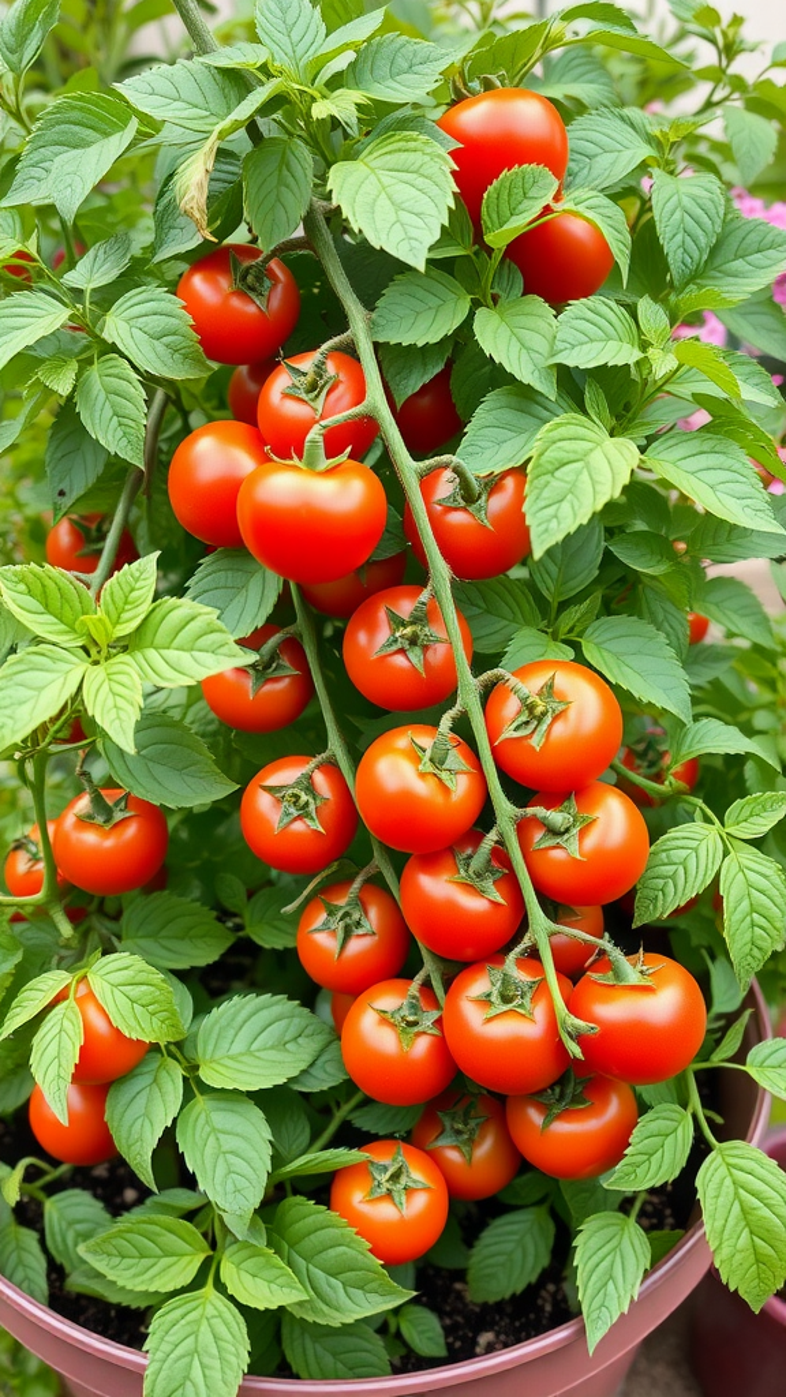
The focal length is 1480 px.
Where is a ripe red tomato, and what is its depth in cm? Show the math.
Pixel: (313, 519)
Edge pixels: (238, 519), (386, 519)
Apparent size = 386 - 238 = 148 px
Actual size ≈ 4.5 cm
Distance = focal length · actual size / apparent size = 1480 · 4.5 / 148 = 45.0 cm
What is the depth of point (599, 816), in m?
0.468
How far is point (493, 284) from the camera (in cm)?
51.1
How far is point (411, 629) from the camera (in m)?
0.468
